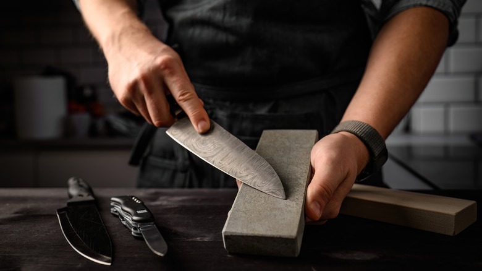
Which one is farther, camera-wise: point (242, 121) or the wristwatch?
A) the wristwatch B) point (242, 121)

B

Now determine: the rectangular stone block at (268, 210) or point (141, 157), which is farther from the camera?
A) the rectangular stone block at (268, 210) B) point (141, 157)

B

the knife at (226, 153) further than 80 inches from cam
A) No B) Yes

A

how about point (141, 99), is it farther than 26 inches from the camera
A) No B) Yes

B

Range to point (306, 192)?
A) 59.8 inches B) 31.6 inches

B

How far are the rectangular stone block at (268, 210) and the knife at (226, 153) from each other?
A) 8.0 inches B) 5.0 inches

B

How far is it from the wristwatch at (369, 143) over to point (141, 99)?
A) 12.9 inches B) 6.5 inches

A

